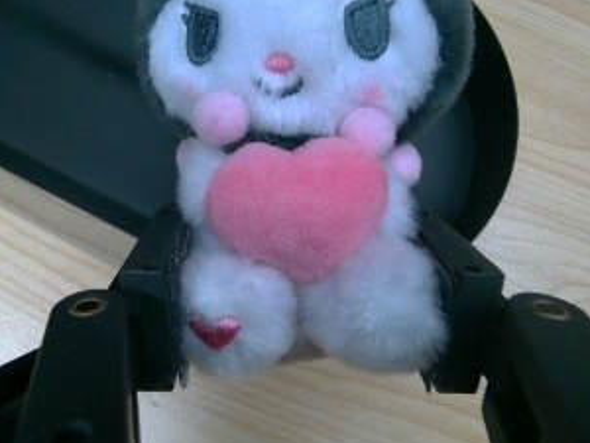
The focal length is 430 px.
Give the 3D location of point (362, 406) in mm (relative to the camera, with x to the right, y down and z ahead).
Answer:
(26, 72, 170)

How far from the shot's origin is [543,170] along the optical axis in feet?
0.66

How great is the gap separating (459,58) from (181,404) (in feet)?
0.49

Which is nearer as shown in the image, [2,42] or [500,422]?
[500,422]

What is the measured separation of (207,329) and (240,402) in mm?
103

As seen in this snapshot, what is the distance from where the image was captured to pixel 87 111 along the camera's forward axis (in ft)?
0.58

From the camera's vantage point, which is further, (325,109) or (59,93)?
(59,93)

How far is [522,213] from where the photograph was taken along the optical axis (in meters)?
0.20

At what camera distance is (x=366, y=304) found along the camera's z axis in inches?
2.88

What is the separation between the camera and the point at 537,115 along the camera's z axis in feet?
0.68

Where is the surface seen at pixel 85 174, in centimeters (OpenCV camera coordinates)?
(-8.8, -2.0, 17.2)

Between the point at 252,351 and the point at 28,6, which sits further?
the point at 28,6

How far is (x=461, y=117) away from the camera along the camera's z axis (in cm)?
19.7

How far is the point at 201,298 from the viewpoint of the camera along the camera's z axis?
0.07 metres

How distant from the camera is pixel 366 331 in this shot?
0.07 m

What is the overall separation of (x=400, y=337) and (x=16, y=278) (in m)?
0.16

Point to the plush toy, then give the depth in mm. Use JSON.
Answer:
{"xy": [303, 180], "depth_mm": 73}
